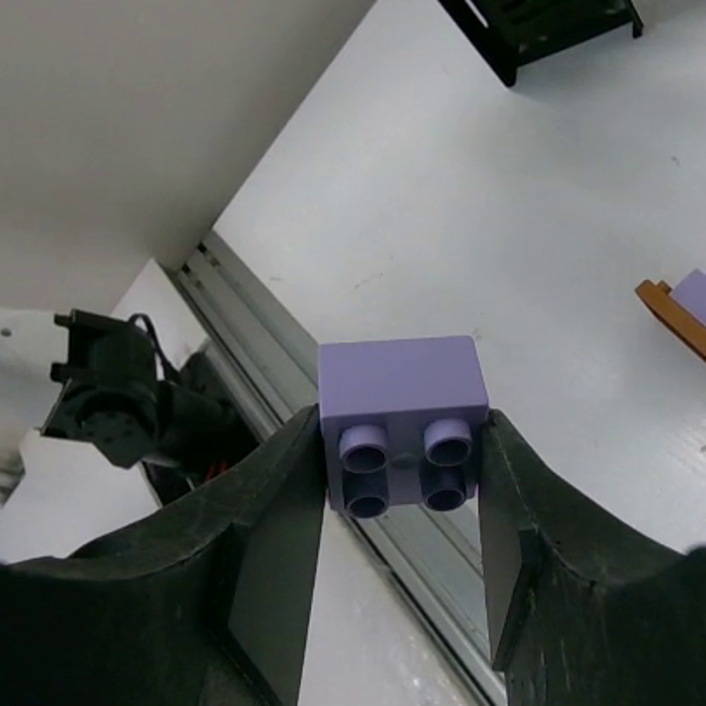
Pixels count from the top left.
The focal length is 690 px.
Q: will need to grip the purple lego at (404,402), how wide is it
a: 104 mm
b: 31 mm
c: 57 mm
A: b: 31 mm
